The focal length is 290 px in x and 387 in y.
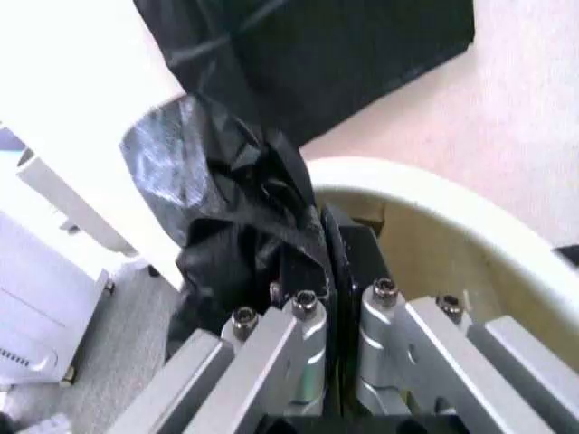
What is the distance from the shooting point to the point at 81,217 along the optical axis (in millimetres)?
953

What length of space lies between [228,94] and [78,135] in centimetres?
33.4

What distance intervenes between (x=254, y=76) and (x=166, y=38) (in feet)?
0.322

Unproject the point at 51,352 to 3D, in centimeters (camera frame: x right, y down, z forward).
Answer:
(-80.6, 34.6, 100.3)

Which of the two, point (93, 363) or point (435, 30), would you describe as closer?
point (435, 30)

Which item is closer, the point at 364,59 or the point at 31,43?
the point at 364,59

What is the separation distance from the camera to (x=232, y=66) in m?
0.319

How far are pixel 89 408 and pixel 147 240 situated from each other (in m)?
0.595

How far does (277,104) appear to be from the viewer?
341 millimetres

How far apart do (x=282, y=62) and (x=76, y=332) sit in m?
1.148

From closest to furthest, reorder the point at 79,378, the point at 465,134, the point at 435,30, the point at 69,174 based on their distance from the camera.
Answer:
the point at 435,30 < the point at 465,134 < the point at 69,174 < the point at 79,378

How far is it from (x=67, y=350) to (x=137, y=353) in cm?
29.4

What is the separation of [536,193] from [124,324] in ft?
4.017

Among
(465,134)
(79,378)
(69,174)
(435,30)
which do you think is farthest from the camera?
(79,378)

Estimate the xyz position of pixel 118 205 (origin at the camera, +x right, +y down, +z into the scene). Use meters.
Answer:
(-0.345, -0.020, 0.606)

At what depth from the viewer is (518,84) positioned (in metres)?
0.342

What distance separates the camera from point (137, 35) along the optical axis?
378mm

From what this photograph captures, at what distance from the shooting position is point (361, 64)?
30.8 centimetres

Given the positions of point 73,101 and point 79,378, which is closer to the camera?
point 73,101

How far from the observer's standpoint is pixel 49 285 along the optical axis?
1022mm

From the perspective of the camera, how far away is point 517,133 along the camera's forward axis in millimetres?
380

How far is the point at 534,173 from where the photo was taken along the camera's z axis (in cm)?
41.2

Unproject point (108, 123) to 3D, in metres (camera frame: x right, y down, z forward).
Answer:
(-0.289, -0.117, 0.477)
